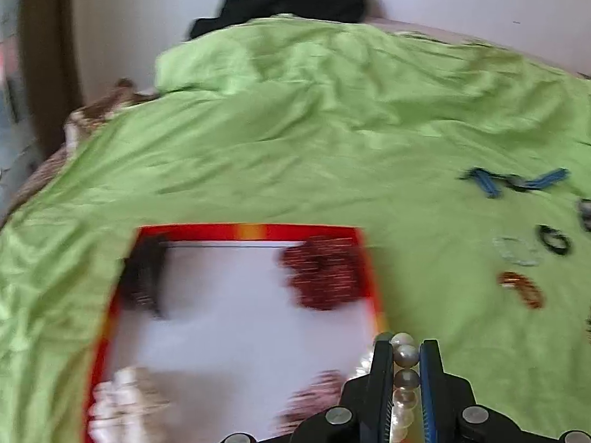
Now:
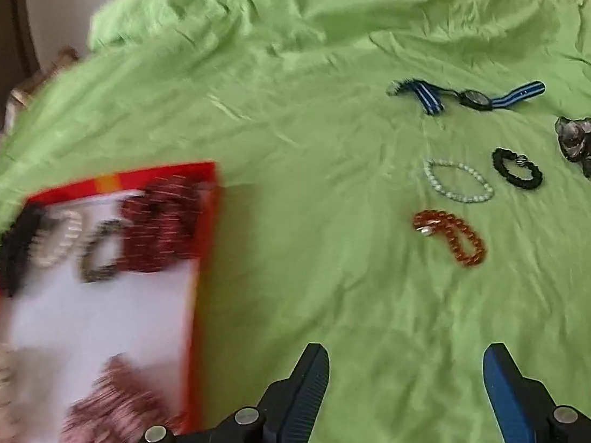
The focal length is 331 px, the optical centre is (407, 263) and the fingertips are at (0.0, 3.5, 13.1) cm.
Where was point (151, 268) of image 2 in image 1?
[327, 306]
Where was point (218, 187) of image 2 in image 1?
[361, 248]
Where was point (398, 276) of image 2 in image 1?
[496, 316]
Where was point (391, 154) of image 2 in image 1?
[473, 230]
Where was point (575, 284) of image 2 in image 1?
out of view
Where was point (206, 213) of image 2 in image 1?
[366, 267]
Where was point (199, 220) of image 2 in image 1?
[362, 272]
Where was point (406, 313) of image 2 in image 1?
[505, 339]
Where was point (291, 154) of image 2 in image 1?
[403, 226]
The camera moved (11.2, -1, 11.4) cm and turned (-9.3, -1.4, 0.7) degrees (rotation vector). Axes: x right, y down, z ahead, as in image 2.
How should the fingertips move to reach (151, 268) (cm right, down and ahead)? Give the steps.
In image 1: (327, 306)
Lens distortion: too large to triangulate
Depth ≈ 18.2 cm
Right of the camera ≈ -18.0 cm
Down from the camera ≈ 0.3 cm
Offset = (right, down, depth) − fingertips = (-18.0, 0.3, 18.2) − (0.0, 3.5, 13.1) = (-18.0, -3.2, 5.1) cm
Would the fingertips close on that exact spot? no
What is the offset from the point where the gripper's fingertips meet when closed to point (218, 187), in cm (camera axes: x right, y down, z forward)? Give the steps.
In image 1: (361, 248)
Lens distortion: too large to triangulate
Depth ≈ 23.7 cm
Right of the camera ≈ -15.7 cm
Down from the camera ≈ -6.3 cm
Offset = (right, down, depth) − fingertips = (-15.7, -6.3, 23.7) − (0.0, 3.5, 13.1) = (-15.7, -9.8, 10.6) cm
Would the fingertips close on that exact spot? no
